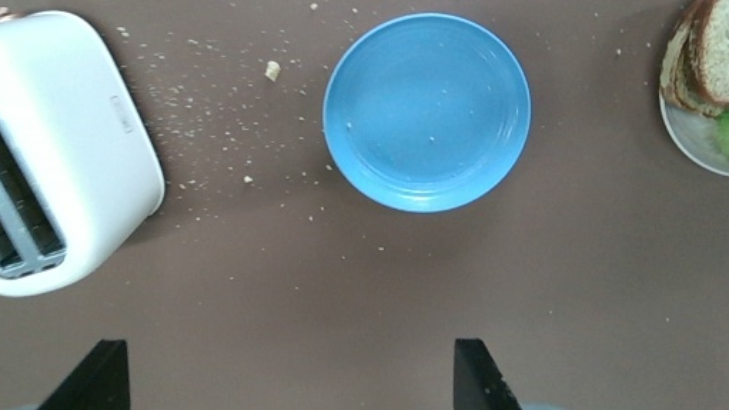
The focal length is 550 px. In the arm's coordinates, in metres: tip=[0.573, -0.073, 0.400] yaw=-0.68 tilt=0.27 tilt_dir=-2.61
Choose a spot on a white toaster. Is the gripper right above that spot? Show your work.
White toaster: at (12, 127)
Where the gripper would land: (356, 68)
Error right in the image ≈ -0.255 m
Error up in the image ≈ -0.014 m
Image right, in the arm's axes = (cos(yaw), sin(yaw)) = (cos(-0.68), sin(-0.68)) = (0.778, -0.629)
Image up, in the arm's axes = (-sin(yaw), cos(yaw)) = (0.629, 0.778)
Move = error right × image right + error up × image up = -0.255 × (0.778, -0.629) + (-0.014) × (0.629, 0.778) = (-0.207, 0.150) m
Goal = tip + move = (0.573, -0.073) + (-0.207, 0.150) = (0.366, 0.077) m
Length of the move = √((-0.207)² + 0.150²) = 0.256 m
Lined up (within 0.02 m)? 0.256 ≥ 0.02, so no
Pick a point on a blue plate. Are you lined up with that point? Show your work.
Blue plate: at (427, 100)
Where the gripper would land: (356, 68)
Error right in the image ≈ 0.070 m
Error up in the image ≈ -0.034 m
Image right, in the arm's axes = (cos(yaw), sin(yaw)) = (cos(-0.68), sin(-0.68)) = (0.778, -0.629)
Image up, in the arm's axes = (-sin(yaw), cos(yaw)) = (0.629, 0.778)
Move = error right × image right + error up × image up = 0.070 × (0.778, -0.629) + (-0.034) × (0.629, 0.778) = (0.033, -0.070) m
Goal = tip + move = (0.573, -0.073) + (0.033, -0.070) = (0.606, -0.143) m
Length of the move = √(0.033² + (-0.070)²) = 0.077 m
Lined up (within 0.02 m)? 0.077 ≥ 0.02, so no
